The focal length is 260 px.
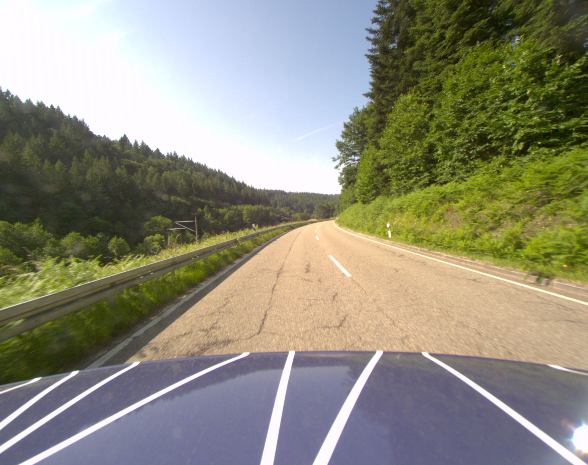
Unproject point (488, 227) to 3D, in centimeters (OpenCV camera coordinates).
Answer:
(658, -17, 882)

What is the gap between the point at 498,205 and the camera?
980cm

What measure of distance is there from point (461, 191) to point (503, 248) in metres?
5.72

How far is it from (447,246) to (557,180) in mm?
3535

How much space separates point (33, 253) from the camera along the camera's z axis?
70.3m

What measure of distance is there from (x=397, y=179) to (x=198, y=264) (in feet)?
63.9

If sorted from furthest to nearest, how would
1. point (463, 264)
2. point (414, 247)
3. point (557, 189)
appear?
point (414, 247)
point (463, 264)
point (557, 189)

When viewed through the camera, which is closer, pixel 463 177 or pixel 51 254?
pixel 463 177

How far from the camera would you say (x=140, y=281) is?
15.5ft

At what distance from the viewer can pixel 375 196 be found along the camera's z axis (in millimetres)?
40534

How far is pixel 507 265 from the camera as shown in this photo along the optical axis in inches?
283

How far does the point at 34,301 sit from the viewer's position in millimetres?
3316

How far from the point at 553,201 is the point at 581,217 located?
302 centimetres

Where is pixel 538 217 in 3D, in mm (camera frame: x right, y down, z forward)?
(7269, -460, 7748)

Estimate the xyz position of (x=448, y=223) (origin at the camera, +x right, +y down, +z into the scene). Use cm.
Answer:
(695, -42, 1168)

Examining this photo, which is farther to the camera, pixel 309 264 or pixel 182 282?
pixel 309 264

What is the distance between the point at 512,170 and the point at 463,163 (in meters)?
3.25

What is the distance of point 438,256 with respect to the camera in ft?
33.6

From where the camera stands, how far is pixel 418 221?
49.2 ft

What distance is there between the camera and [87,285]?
4192 mm

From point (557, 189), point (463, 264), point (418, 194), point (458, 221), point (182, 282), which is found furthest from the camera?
point (418, 194)

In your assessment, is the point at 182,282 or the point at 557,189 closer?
the point at 182,282

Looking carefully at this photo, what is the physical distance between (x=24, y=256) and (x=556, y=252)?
99.4 m
